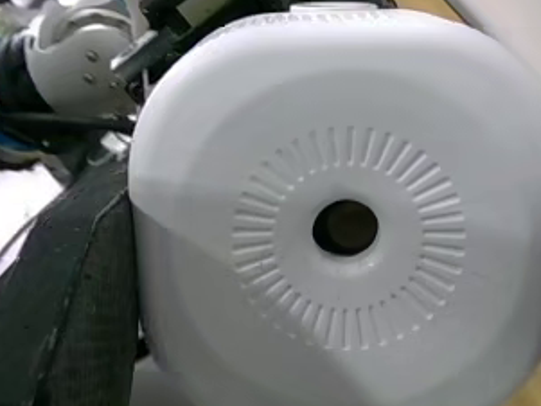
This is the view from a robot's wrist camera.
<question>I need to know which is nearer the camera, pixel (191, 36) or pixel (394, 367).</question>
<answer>pixel (394, 367)</answer>
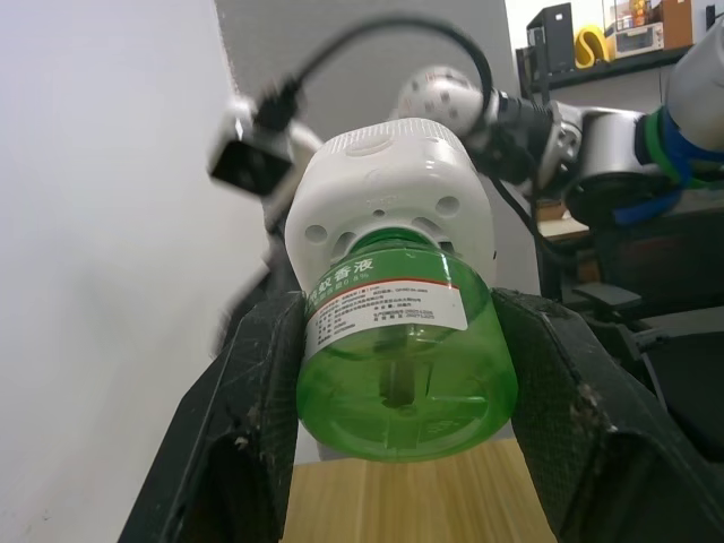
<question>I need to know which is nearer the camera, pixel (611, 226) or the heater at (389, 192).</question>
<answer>the heater at (389, 192)</answer>
